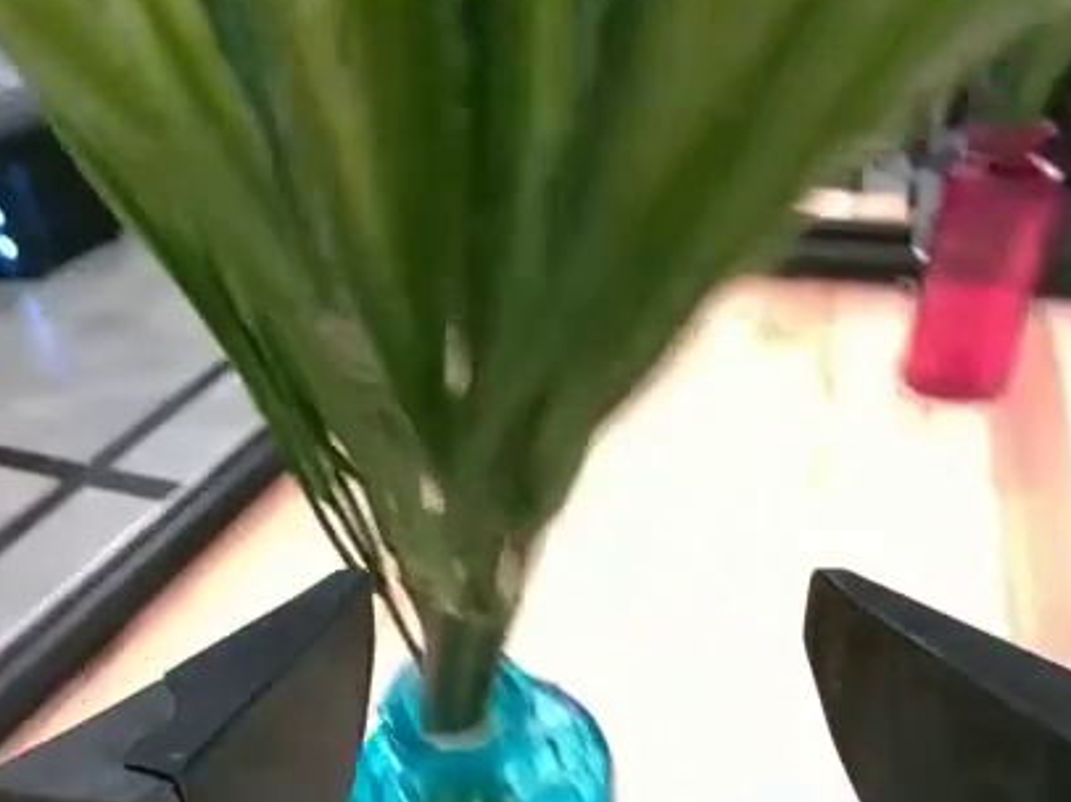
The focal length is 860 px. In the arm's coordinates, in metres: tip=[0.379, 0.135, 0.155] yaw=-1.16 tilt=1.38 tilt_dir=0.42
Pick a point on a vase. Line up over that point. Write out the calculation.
Vase: at (481, 784)
Where the gripper would land: (591, 613)
Error right in the image ~ -0.019 m
Error up in the image ~ 0.015 m (measured in the arm's xy plane; from this camera angle, the point appears below the landing spot)
Image right, in the arm's axes = (cos(yaw), sin(yaw)) = (cos(-1.16), sin(-1.16)) = (0.399, -0.917)
Image up, in the arm's axes = (-sin(yaw), cos(yaw)) = (0.917, 0.399)
Move = error right * image right + error up * image up = -0.019 * (0.399, -0.917) + 0.015 * (0.917, 0.399) = (0.006, 0.023) m
Goal = tip + move = (0.379, 0.135) + (0.006, 0.023) = (0.385, 0.158) m
Length of the move = sqrt(0.006**2 + 0.023**2) = 0.024 m
Lined up before moving (within 0.02 m)? 0.024 >= 0.02, so no
